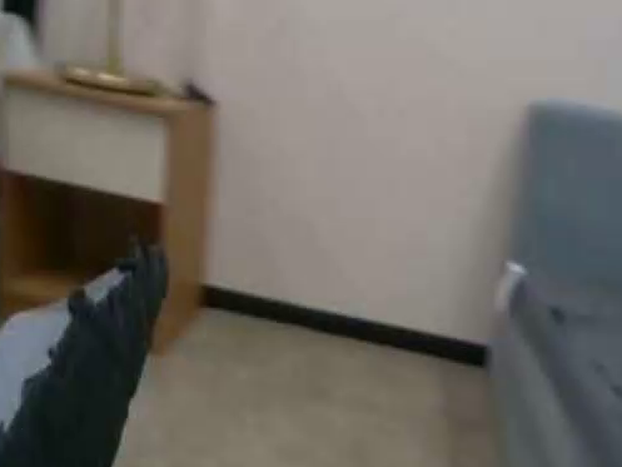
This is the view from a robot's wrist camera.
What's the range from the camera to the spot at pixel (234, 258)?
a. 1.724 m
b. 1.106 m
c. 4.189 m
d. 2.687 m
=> a. 1.724 m
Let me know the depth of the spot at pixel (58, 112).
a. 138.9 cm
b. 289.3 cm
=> a. 138.9 cm
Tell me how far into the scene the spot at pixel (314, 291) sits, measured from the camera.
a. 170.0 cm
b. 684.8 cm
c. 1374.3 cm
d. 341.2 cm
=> a. 170.0 cm
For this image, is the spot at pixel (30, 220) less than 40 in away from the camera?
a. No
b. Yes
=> a. No
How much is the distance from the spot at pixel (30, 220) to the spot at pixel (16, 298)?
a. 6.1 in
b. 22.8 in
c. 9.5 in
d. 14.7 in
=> a. 6.1 in
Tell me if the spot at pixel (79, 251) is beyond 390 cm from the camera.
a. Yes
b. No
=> b. No
